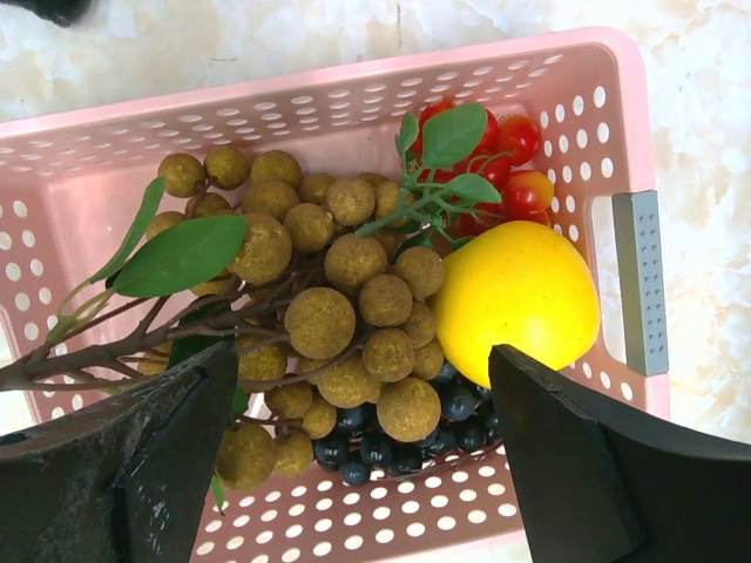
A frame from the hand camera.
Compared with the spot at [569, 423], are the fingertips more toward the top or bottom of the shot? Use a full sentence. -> The fingertips are nearer the top of the shot than the spot at [569, 423].
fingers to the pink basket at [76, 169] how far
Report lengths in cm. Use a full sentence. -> The separation between the fingertips and the pink basket at [76, 169] measures 18.0 centimeters.
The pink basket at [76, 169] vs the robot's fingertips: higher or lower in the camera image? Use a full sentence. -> In the camera image, the pink basket at [76, 169] appears higher than the robot's fingertips.
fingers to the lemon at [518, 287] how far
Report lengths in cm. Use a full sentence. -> The separation between the fingertips and the lemon at [518, 287] measures 7.9 centimeters.
